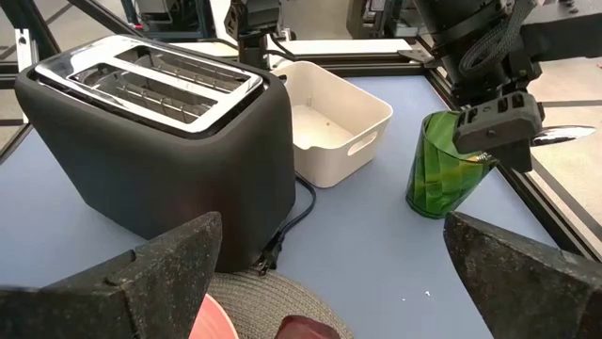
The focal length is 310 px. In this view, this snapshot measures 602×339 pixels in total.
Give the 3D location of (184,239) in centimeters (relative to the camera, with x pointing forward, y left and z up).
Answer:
(8.0, 3.1, -1.8)

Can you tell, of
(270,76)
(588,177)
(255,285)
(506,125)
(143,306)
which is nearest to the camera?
(143,306)

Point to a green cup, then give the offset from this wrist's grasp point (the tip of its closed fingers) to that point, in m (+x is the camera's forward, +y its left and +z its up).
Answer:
[442,165], offset (0.211, -0.139, 0.024)

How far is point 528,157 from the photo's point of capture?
26.9cm

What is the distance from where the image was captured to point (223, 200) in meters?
0.236

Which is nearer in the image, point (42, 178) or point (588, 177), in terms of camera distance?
point (42, 178)

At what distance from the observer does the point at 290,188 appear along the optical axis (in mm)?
333

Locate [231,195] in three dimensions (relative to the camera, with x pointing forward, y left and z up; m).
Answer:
(0.237, 0.055, -0.019)

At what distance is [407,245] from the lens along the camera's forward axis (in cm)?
35.5

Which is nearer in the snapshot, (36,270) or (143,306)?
(143,306)

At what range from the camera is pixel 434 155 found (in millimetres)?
323

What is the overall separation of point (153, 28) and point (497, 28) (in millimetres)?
2796

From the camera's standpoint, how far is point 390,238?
1.182 ft

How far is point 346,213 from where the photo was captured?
1.262 ft

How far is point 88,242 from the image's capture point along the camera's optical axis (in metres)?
0.340

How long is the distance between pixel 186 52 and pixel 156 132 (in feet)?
0.406

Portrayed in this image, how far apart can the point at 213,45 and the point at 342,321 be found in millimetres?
656

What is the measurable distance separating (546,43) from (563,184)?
1.722m
